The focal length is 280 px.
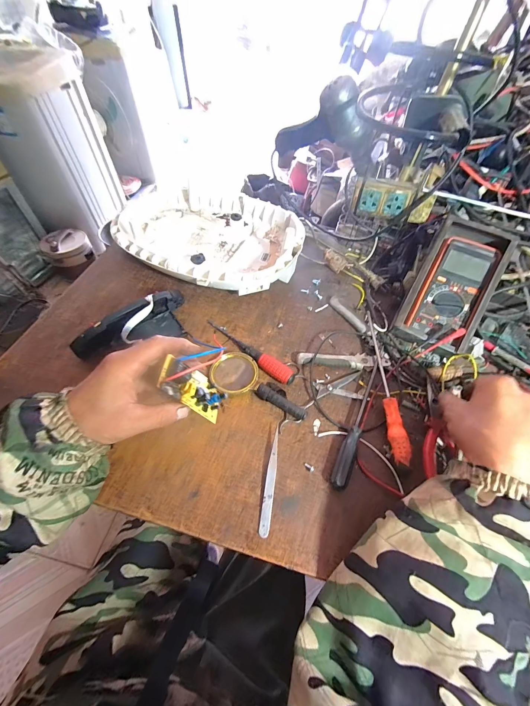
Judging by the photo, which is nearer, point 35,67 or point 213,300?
point 213,300

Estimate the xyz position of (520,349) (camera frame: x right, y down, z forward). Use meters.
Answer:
(0.413, -0.005, 0.460)

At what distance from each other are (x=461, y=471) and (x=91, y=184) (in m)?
1.960

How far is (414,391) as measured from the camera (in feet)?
1.370

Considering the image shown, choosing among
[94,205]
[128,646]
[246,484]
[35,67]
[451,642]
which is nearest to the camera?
[451,642]

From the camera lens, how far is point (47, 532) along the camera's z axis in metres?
0.275

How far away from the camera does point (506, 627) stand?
0.697 ft

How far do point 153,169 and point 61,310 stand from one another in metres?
2.242

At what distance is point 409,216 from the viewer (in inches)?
19.66

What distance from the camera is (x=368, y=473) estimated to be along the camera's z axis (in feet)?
1.164

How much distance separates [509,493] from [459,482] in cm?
3.4

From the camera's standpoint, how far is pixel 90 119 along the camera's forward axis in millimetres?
1437

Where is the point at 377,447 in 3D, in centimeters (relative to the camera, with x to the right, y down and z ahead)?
(14.7, 12.4, 37.2)

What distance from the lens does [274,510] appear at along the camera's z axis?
12.74 inches

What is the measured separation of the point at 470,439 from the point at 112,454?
386mm

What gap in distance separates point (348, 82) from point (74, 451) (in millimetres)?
593

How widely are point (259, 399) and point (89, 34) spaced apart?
2.240 m

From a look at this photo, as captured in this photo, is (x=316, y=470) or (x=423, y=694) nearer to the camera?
(x=423, y=694)

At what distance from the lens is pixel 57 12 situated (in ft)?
4.681

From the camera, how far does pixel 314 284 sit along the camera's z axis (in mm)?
536

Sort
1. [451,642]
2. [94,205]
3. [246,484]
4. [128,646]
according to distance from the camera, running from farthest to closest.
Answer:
[94,205], [128,646], [246,484], [451,642]

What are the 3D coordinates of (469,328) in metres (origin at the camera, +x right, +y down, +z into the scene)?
(0.303, -0.037, 0.421)

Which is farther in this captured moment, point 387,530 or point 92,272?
point 92,272
